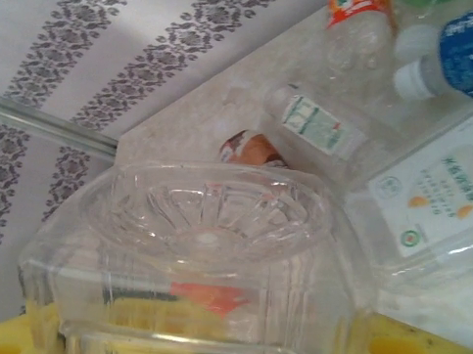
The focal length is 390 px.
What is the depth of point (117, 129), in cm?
81.9
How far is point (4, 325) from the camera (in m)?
0.076
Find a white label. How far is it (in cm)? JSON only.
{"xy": [446, 189], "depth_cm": 23.4}
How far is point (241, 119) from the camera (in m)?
0.505
